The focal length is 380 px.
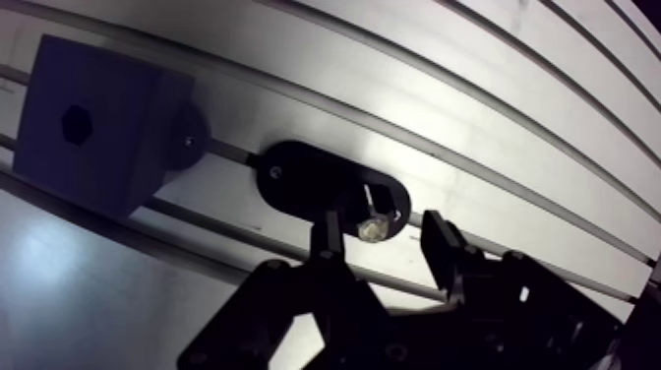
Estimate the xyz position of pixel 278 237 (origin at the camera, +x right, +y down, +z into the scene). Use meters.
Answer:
(-0.025, 0.032, 0.250)

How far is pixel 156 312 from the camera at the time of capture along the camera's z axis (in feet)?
0.803

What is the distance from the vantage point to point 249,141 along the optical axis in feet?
0.764

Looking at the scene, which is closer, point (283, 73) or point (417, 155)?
point (283, 73)

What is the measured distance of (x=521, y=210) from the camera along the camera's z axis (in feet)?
0.874

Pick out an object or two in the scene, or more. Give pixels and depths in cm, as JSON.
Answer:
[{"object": "blue-grey block", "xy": [108, 148], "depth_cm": 15.8}]

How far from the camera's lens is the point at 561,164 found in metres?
0.262

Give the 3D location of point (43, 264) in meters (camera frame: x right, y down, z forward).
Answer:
(-0.204, 0.057, 0.225)

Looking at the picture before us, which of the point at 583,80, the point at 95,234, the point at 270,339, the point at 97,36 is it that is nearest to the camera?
the point at 270,339

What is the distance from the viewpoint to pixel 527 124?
258 mm

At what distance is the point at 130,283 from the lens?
23.7cm

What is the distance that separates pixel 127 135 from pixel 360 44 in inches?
5.90

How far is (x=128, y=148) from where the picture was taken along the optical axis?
6.27 inches

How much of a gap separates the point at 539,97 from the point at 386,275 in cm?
18.1

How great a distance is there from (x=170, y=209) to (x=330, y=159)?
11.3 centimetres

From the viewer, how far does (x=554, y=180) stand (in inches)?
10.42

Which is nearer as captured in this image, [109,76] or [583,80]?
[109,76]
